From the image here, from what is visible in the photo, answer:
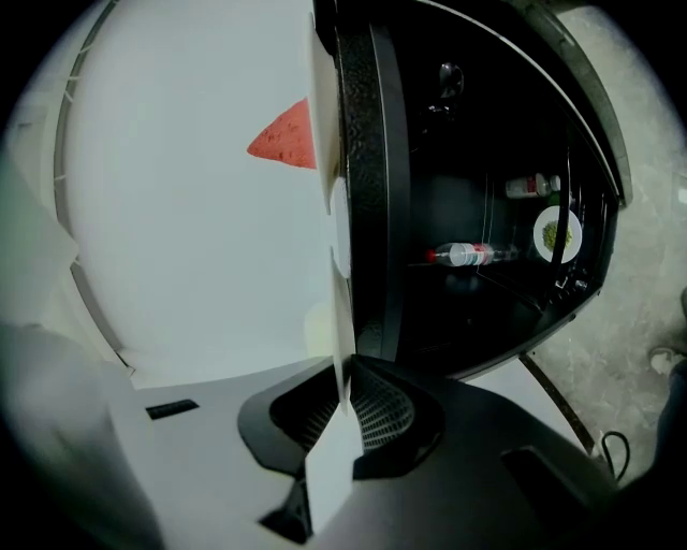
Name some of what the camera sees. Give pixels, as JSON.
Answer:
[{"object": "watermelon plate", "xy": [289, 140]}]

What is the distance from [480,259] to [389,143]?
465 mm

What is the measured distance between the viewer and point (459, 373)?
146 mm

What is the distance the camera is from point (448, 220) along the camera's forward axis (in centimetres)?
38.5

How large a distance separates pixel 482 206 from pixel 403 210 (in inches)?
19.34

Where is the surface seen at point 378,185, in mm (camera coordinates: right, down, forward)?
(17, -46, 76)

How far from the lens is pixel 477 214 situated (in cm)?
37.3

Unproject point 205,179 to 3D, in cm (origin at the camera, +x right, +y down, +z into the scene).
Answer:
(-38.2, -26.3, 32.7)

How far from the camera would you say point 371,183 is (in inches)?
3.00

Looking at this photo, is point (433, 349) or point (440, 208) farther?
point (440, 208)

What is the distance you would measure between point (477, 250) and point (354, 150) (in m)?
0.461

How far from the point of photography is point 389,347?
119mm

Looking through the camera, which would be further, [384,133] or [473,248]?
[473,248]

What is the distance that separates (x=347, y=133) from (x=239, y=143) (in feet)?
1.418

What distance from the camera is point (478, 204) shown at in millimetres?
364

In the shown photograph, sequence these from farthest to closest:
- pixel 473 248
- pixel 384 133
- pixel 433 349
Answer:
pixel 473 248 → pixel 433 349 → pixel 384 133

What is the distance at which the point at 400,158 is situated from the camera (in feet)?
0.234

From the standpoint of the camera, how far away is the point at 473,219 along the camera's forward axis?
379 millimetres
